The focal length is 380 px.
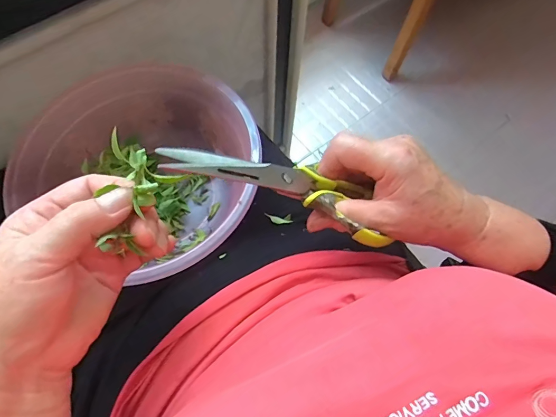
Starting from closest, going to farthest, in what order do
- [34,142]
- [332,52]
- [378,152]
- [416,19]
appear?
[378,152]
[34,142]
[416,19]
[332,52]

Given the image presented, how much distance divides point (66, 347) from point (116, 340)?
186mm

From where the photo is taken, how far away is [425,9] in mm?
1121

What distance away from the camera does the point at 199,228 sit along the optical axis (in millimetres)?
453

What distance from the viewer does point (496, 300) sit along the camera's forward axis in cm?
23.1

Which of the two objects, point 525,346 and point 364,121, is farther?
point 364,121

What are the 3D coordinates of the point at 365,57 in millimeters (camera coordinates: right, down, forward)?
(313, -543, 1346)

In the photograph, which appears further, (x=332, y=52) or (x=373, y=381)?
(x=332, y=52)

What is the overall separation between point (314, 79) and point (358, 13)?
1.010 feet

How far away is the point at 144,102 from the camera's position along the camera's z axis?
0.48 meters

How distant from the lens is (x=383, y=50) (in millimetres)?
1348

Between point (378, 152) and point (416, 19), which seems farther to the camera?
point (416, 19)

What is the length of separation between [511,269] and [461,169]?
1767mm

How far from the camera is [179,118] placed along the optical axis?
1.649ft

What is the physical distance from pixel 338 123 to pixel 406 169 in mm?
1016

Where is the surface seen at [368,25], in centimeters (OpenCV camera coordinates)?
(31.7, -64.1, 131.0)

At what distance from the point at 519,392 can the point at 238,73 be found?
0.61 m

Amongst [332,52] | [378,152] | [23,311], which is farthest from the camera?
[332,52]

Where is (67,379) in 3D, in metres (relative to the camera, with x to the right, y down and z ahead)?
(-0.122, 0.099, 0.217)

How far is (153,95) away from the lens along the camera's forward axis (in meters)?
0.48

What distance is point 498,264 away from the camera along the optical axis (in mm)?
279

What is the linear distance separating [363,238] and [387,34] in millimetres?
1210

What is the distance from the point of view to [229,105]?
16.91 inches
